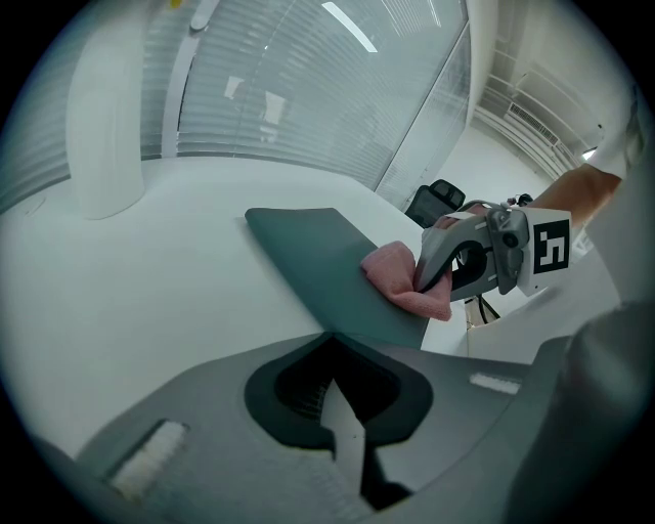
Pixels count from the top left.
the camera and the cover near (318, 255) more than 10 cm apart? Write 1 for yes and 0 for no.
1

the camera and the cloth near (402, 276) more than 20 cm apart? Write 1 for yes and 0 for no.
0

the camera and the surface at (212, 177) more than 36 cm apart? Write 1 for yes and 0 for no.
0

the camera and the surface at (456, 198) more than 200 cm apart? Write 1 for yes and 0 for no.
0

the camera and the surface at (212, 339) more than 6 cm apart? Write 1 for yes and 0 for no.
1

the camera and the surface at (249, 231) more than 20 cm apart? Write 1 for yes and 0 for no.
0

